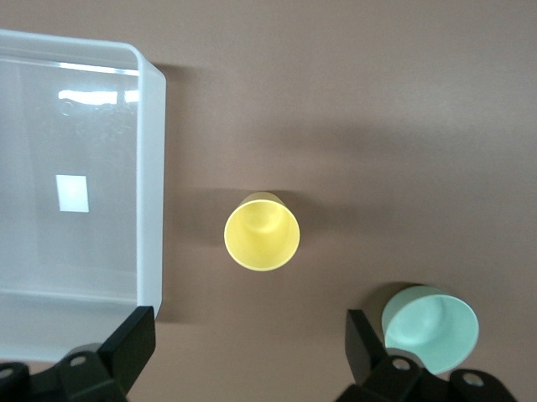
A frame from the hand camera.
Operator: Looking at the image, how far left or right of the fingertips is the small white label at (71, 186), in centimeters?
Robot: left by 23.5 centimeters
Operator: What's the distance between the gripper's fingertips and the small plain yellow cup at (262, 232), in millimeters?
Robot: 253 millimeters
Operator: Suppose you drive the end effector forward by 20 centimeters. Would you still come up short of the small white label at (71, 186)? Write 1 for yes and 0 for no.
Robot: 1
